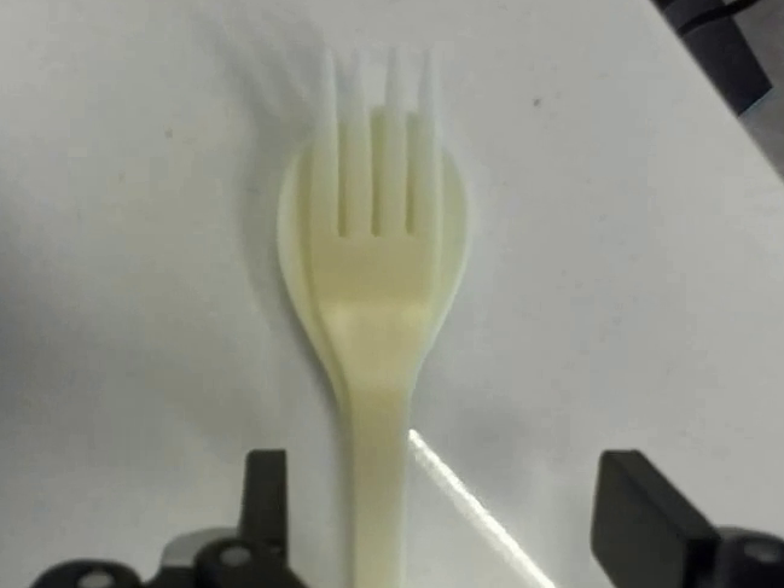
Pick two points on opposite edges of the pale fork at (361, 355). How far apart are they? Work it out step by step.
Actual span ≈ 10.1 cm
Edge pixels: (346, 555), (384, 63)
Apparent span = sqrt((384 - 346)^2 + (555 - 63)^2) = 493 px
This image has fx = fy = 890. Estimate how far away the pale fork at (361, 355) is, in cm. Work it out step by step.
Depth = focal length * actual span / apparent span = 890 * 10.1 / 493 = 18.2 cm
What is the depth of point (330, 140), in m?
0.165
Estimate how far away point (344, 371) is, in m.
0.172
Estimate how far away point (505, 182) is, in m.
0.170
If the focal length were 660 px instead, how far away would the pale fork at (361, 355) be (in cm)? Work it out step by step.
Depth = focal length * actual span / apparent span = 660 * 10.1 / 493 = 13.5 cm
